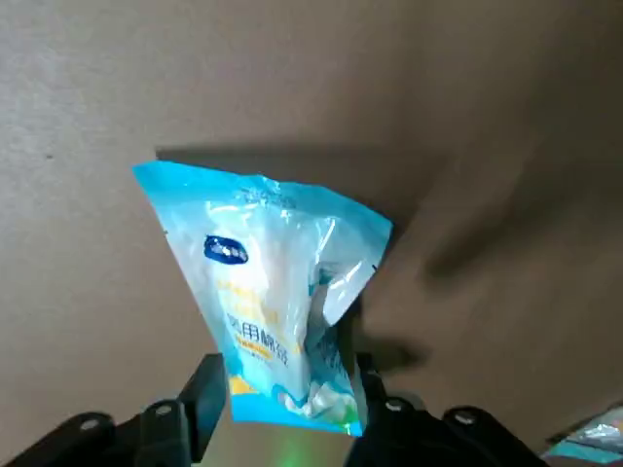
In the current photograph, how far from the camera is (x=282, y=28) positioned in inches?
4.40

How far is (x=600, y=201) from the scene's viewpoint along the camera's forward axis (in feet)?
0.498

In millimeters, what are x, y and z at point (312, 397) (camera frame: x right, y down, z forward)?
(0, 82, 190)

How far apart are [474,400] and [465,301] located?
0.351 feet

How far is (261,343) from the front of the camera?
0.599 ft

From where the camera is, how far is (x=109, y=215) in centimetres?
15.5

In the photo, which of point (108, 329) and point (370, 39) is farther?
point (108, 329)

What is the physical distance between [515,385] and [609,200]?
144 millimetres

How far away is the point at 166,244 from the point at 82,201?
0.037m

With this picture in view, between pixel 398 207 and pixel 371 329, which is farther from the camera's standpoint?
pixel 371 329

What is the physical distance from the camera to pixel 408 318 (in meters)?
0.198

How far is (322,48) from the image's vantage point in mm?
115

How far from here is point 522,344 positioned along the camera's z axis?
0.214 metres

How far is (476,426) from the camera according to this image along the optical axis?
0.308ft

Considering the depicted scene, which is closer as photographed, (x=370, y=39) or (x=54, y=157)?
(x=370, y=39)

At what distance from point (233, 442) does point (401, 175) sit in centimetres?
25.7

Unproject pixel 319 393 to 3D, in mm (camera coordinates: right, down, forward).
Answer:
(4, 81, 192)

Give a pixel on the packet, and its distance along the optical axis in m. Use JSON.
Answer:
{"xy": [276, 293], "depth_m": 0.162}
